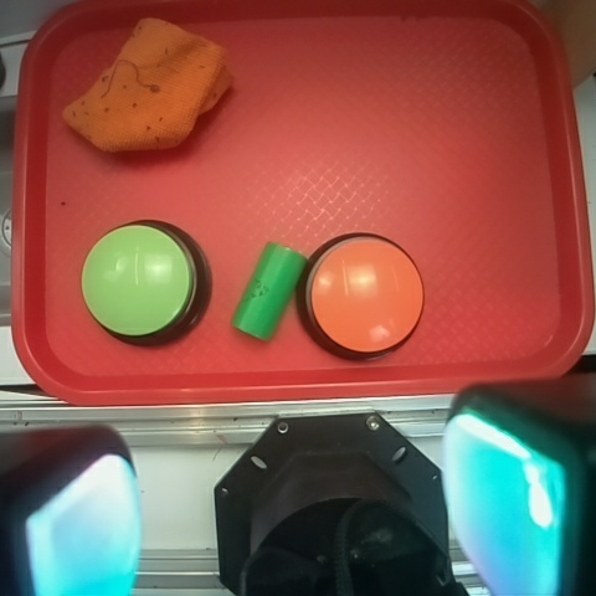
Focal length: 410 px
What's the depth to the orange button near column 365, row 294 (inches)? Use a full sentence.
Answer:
The orange button near column 365, row 294 lies at roughly 10.1 in from the camera.
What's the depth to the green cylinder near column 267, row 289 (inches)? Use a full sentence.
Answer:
The green cylinder near column 267, row 289 lies at roughly 10.3 in from the camera.
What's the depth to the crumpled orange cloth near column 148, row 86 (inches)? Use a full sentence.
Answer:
The crumpled orange cloth near column 148, row 86 lies at roughly 10.2 in from the camera.
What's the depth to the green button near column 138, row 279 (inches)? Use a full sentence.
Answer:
The green button near column 138, row 279 lies at roughly 10.0 in from the camera.
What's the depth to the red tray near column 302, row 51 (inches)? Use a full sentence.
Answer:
The red tray near column 302, row 51 lies at roughly 11.8 in from the camera.
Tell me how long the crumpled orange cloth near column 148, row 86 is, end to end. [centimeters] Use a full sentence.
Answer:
Physically, the crumpled orange cloth near column 148, row 86 is about 10.0 cm in length.
